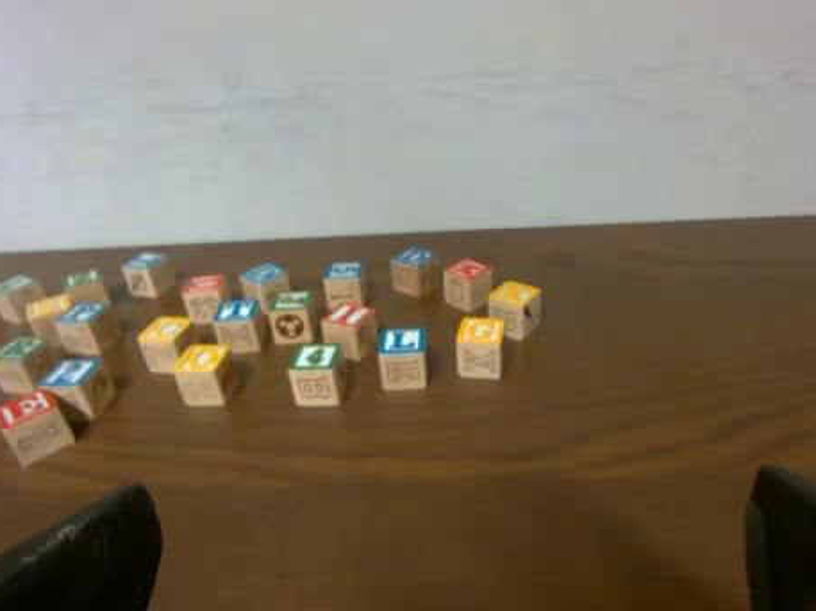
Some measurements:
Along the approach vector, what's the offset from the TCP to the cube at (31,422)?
21.3 centimeters
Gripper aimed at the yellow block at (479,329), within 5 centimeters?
no
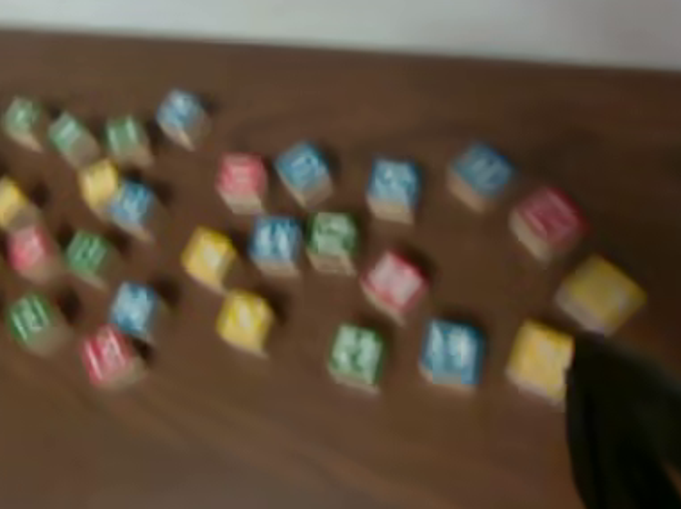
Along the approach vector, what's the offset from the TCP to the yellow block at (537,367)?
19.5 centimeters
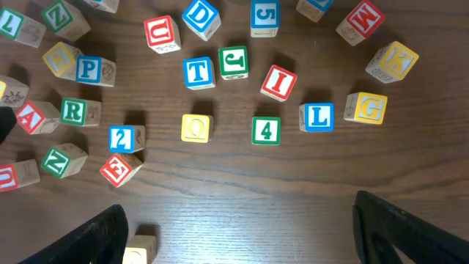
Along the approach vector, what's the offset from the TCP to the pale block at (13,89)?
20.9 centimeters
